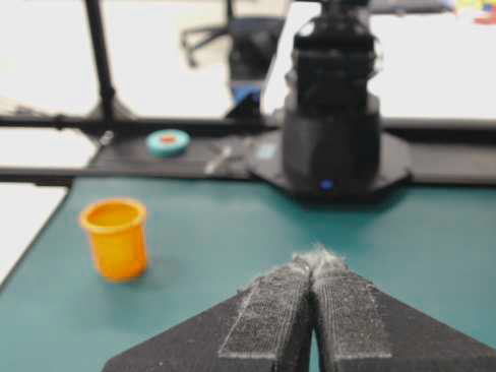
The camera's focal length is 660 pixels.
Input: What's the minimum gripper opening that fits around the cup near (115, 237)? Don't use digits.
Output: five centimetres
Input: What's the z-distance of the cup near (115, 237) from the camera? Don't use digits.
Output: sixty centimetres
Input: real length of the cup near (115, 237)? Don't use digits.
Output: eight centimetres
